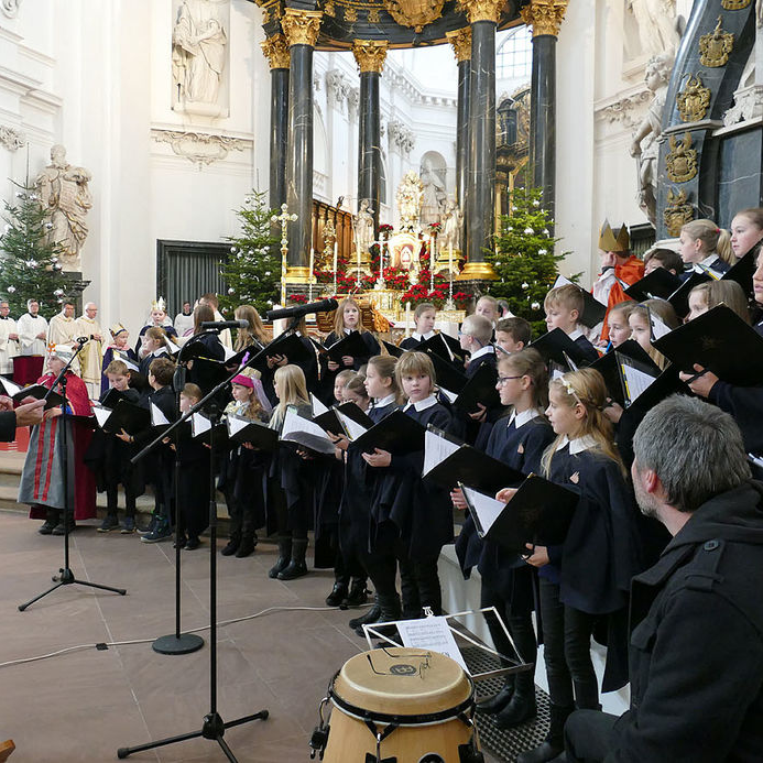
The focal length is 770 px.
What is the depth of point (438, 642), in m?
2.89
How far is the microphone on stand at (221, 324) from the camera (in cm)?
358.3
